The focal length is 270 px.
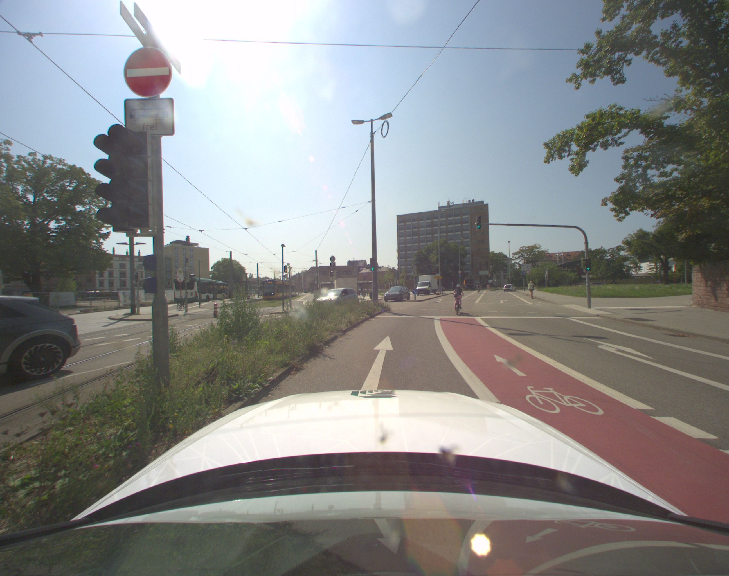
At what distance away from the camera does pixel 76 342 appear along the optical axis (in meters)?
5.60

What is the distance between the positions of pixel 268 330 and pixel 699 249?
19.6 meters

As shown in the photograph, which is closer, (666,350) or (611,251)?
(666,350)

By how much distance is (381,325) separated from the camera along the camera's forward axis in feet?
34.7

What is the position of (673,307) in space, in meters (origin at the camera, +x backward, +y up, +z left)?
(-14.96, -1.15, -16.65)

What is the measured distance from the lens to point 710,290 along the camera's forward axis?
13.7 m

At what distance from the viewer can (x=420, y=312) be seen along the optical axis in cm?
1561

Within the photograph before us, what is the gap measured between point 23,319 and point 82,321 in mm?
892

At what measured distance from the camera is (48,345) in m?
5.17

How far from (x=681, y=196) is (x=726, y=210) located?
2979 mm

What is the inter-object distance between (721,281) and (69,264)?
197ft

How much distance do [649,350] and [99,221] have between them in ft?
215

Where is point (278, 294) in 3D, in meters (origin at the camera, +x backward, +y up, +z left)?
(-45.24, -1.38, 15.20)

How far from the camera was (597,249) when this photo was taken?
79.7m

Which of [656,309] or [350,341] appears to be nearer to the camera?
[350,341]

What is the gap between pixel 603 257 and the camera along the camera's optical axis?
79112 millimetres

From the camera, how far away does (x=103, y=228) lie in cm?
4577

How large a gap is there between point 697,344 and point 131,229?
2763 cm

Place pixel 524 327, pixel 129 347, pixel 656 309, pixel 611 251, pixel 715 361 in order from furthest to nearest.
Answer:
pixel 611 251 > pixel 656 309 > pixel 524 327 > pixel 129 347 > pixel 715 361

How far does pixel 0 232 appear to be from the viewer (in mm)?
29927

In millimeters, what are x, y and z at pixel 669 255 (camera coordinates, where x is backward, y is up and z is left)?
(-14477, 1607, -15905)

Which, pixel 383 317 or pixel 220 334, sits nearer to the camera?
pixel 220 334

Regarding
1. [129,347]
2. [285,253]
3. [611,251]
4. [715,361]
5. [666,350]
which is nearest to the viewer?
[715,361]
